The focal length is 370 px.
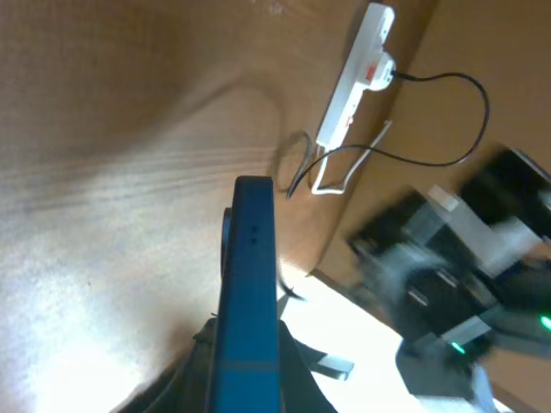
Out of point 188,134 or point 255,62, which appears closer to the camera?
point 188,134

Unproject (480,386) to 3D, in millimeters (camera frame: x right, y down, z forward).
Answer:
(187, 165, 350)

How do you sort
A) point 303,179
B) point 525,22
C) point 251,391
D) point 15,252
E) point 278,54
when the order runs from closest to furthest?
point 251,391 → point 15,252 → point 278,54 → point 303,179 → point 525,22

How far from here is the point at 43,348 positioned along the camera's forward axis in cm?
28.2

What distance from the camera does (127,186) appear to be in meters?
0.280

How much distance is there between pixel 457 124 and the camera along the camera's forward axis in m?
0.852

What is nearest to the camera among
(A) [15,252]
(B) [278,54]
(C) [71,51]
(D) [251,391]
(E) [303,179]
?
(D) [251,391]

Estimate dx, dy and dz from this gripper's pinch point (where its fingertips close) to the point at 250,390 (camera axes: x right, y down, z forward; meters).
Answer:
(0.002, 0.000, -0.028)

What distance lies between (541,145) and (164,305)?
789 millimetres

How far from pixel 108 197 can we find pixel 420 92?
0.811m

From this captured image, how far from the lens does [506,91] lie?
0.797 meters

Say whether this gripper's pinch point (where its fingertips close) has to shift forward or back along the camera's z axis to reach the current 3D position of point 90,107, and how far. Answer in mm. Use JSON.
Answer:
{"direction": "forward", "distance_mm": 127}

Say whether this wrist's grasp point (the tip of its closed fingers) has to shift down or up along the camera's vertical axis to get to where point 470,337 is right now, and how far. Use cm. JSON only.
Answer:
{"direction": "down", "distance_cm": 7.2}

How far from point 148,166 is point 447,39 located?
2.635 feet

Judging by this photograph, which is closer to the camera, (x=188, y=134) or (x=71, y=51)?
(x=71, y=51)

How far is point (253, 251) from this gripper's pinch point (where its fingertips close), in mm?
22

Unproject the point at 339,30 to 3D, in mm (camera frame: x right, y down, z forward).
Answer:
(79, -220, 469)

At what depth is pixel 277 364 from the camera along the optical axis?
0.070 m

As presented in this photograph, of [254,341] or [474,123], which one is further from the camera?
[474,123]

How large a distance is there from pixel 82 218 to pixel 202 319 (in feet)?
1.045

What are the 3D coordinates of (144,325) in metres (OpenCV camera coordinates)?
(-0.144, 0.130, 0.397)

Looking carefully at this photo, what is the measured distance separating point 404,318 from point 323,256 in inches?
31.82

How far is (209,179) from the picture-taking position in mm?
375

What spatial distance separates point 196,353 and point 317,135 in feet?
1.723

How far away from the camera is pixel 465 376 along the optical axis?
0.328 metres

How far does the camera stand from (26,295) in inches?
9.65

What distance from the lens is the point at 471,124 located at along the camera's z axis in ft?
2.747
